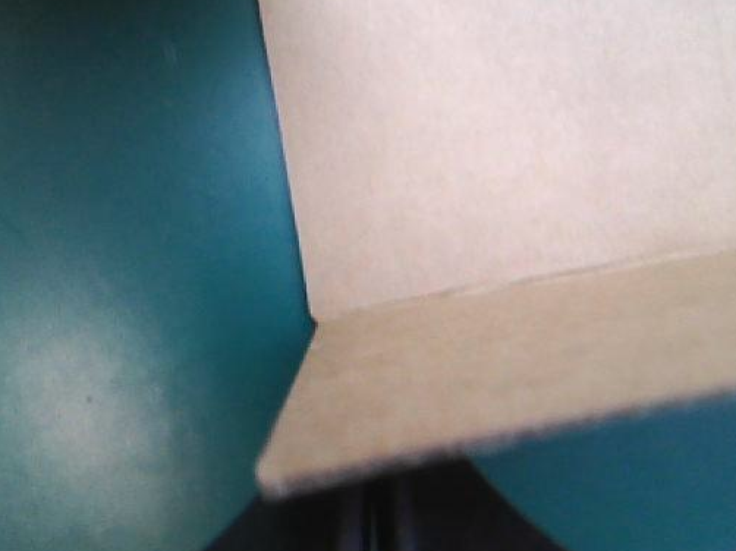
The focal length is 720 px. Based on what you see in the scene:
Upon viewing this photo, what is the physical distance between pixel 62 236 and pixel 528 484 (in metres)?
0.123

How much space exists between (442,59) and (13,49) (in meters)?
0.098

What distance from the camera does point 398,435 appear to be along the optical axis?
9.4 cm

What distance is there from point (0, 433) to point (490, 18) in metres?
0.148

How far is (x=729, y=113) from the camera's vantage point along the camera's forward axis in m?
0.169

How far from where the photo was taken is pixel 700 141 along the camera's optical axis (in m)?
0.169

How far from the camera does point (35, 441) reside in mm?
171

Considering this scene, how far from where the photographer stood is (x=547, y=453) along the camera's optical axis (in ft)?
0.573

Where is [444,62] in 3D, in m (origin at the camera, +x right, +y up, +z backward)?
(0.018, 0.050, -0.166)

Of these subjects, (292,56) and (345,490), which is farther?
(292,56)

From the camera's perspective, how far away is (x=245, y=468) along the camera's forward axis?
0.173 metres

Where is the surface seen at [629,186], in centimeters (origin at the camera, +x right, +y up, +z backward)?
(6.1, 2.1, -17.0)

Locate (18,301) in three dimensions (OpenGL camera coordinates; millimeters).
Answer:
(-80, -6, -168)

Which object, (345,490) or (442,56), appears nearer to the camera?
(345,490)

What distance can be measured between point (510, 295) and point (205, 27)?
93 mm

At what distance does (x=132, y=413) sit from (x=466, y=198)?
0.093 metres

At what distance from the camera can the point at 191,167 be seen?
167 millimetres

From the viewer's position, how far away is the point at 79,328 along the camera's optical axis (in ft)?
0.555

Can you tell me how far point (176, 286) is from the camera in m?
0.169

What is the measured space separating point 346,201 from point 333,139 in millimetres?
15
